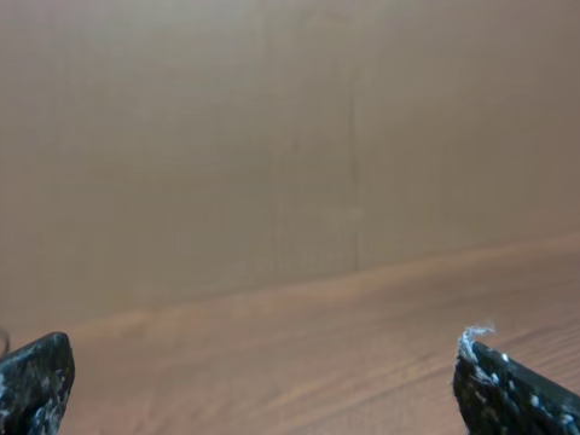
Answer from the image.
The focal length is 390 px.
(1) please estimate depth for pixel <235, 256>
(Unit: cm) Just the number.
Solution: 64.5
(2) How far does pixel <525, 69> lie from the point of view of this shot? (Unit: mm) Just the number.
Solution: 713
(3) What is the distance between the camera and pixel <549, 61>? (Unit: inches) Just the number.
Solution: 28.4
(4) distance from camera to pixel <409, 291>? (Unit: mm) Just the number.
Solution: 619
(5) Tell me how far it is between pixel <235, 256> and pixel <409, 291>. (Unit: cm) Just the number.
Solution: 28.1
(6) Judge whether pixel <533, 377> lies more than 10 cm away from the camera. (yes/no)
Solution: No.
